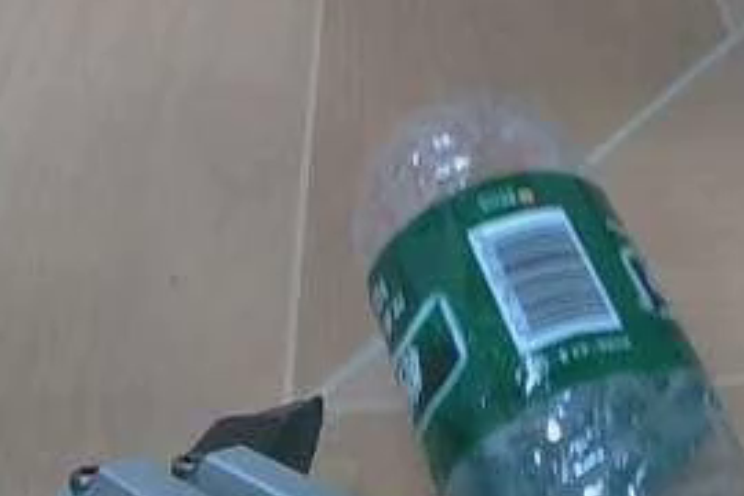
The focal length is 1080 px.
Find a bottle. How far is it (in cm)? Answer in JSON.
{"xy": [560, 398], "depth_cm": 19.4}
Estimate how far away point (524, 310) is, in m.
0.207
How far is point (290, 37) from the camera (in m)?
0.366
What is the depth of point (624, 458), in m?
0.188
